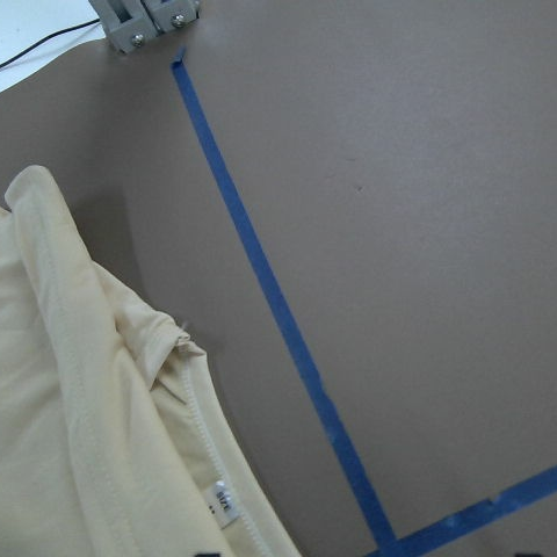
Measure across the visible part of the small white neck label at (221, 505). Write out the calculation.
Actual size ≈ 2.1 cm
Edge pixels: (212, 485), (230, 522)
Apparent size = sqrt((230 - 212)^2 + (522 - 485)^2) = 41 px
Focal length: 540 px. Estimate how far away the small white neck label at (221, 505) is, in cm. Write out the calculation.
Depth = focal length * actual size / apparent size = 540 * 2.1 / 41 = 27.7 cm
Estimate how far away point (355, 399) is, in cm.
27.9
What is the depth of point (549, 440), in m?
0.256
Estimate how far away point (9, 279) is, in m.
0.340
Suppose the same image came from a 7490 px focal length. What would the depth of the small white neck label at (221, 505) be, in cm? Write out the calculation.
Depth = focal length * actual size / apparent size = 7490 * 2.1 / 41 = 383.6 cm
